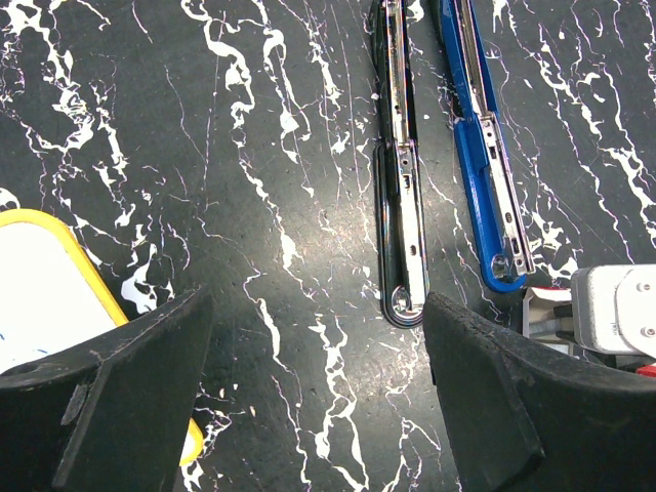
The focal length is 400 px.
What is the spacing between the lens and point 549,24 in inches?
14.59

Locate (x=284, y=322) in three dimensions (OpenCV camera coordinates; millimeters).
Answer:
(-30, 61, 333)

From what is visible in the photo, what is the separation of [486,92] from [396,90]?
7.8 cm

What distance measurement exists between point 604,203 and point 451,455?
0.262m

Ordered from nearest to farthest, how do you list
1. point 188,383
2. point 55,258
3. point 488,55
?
point 188,383 → point 55,258 → point 488,55

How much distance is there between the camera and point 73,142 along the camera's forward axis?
1.087 ft

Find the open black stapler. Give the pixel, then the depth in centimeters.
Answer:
(402, 154), 32.1 centimeters

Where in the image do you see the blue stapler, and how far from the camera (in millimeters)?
(482, 142), 329 millimeters

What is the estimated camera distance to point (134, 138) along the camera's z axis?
335 mm

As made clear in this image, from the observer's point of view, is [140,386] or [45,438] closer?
[45,438]

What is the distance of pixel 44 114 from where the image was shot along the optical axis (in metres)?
0.332

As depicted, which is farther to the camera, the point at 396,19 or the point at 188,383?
the point at 396,19

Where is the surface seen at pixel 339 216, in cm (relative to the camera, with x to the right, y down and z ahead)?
(1.6, -2.7, 34.3)

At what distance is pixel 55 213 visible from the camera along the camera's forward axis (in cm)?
32.6

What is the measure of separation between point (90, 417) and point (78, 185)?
313 mm

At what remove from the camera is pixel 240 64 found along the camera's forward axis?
0.347 meters

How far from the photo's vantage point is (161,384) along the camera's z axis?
0.103 metres

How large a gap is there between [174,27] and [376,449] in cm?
39.8

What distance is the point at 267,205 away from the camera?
33.9cm
